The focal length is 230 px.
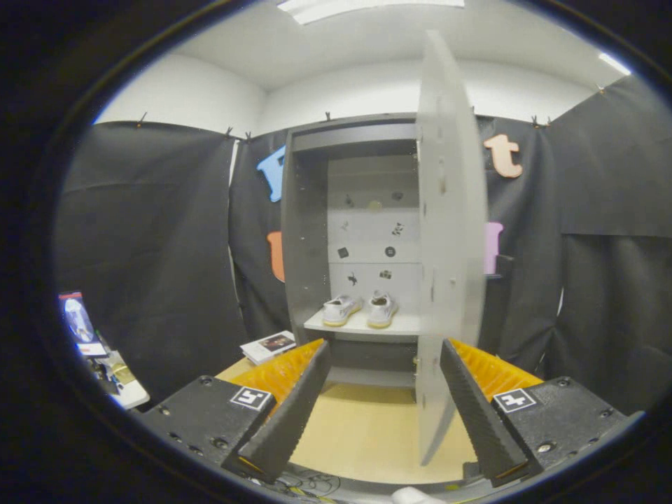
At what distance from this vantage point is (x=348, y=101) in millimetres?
1092

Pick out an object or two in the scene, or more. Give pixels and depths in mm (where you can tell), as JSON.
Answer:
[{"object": "shelf", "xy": [405, 325], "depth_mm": 581}, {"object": "shoe cabinet", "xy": [304, 231], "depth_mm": 690}, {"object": "booklet", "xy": [268, 346], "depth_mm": 843}, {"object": "wooden floor", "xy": [362, 427]}]

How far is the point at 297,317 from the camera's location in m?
0.63

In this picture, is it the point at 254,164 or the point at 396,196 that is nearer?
the point at 396,196

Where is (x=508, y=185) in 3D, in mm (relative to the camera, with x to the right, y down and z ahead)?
(794, -379, 790)

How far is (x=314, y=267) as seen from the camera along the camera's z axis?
0.75 metres

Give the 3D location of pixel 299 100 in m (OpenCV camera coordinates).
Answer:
(-0.339, -1.206, 1.218)

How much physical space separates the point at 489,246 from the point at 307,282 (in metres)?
0.80

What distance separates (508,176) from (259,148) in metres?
1.43

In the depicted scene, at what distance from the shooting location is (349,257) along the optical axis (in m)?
0.83

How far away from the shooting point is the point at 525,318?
785 mm

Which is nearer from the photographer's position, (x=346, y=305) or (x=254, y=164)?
(x=346, y=305)

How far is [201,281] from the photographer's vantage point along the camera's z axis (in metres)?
1.01

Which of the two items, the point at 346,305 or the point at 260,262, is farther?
the point at 260,262

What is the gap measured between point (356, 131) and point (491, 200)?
29.20 inches

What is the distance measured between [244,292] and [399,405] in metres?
1.02

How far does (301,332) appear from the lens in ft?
2.13

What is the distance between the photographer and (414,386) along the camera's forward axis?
521 mm
